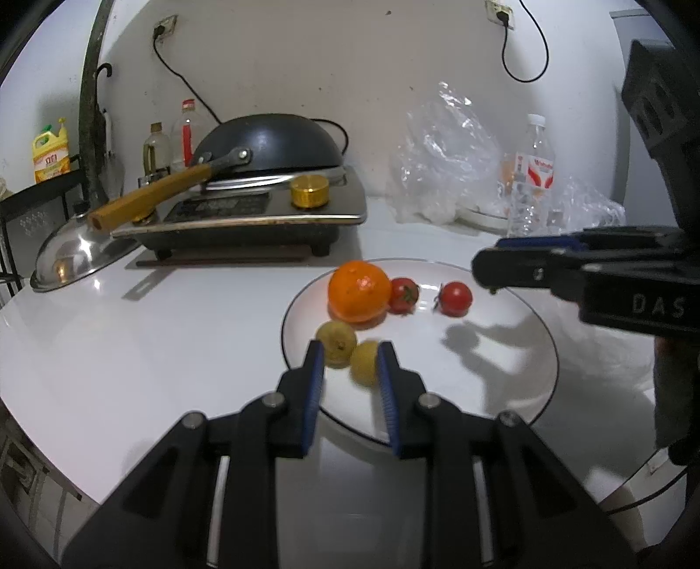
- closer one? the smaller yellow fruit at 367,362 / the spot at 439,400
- the spot at 439,400
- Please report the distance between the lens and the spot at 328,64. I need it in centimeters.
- 50 centimeters
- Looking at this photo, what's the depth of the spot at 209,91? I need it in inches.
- 20 inches
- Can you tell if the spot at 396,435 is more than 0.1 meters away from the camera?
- no
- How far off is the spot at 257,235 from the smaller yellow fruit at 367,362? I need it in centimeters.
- 20 centimeters
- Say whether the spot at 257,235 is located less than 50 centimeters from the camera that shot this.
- yes
